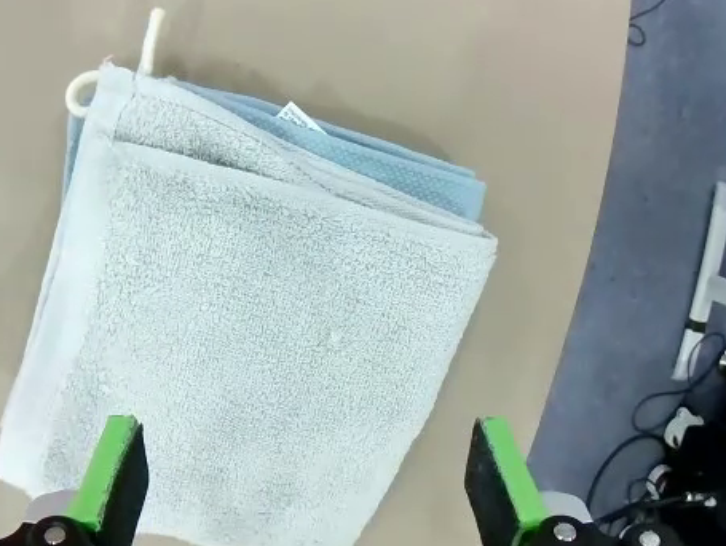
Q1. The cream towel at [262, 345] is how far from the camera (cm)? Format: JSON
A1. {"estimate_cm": 23.3}

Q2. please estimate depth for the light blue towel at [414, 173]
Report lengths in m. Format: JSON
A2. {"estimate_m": 0.231}

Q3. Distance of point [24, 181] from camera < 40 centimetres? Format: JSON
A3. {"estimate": true}

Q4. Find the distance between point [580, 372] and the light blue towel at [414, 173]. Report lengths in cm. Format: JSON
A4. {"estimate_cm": 119.8}

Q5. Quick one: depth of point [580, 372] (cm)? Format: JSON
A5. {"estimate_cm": 128.8}

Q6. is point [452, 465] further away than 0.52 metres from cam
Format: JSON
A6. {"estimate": false}

